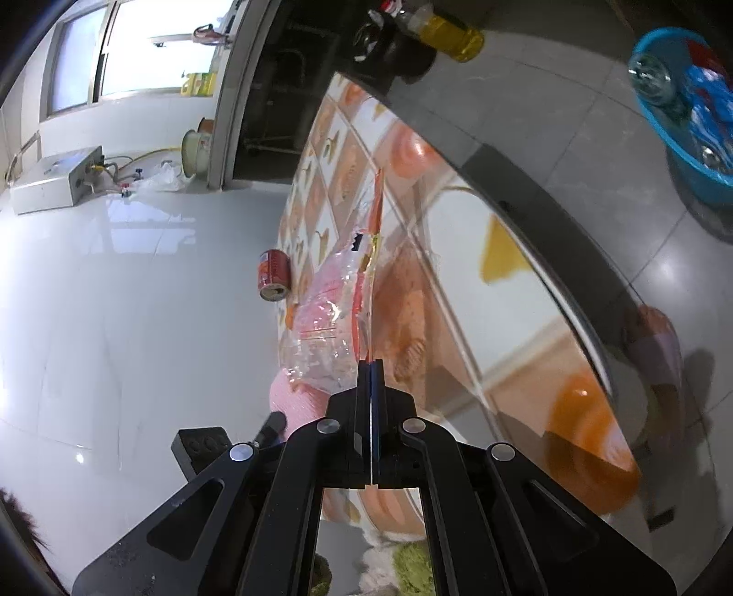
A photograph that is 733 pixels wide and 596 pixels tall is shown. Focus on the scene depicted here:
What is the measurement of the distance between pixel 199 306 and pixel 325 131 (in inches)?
22.74

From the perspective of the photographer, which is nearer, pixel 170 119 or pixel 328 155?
pixel 328 155

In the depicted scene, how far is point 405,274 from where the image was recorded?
153 millimetres

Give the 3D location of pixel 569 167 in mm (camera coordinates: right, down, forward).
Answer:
(411, -286, 441)

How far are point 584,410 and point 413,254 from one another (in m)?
0.11

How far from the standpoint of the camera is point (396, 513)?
6.23 inches

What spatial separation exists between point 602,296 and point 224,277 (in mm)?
952

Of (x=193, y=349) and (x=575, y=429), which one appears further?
(x=193, y=349)

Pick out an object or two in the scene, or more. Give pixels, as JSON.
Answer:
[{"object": "blue basin", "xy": [686, 114]}, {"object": "oil bottle", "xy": [454, 32]}]

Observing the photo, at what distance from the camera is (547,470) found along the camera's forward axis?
0.07 m

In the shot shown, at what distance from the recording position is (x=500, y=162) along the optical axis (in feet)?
2.02

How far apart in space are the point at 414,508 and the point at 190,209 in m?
1.17

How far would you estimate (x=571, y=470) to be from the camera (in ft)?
0.20

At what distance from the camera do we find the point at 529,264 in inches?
3.38

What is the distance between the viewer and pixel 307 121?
4.210ft

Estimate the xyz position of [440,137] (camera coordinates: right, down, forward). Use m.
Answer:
(0.223, -0.559, 0.823)

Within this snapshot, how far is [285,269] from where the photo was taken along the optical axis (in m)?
0.53

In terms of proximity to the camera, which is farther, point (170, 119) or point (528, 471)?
point (170, 119)
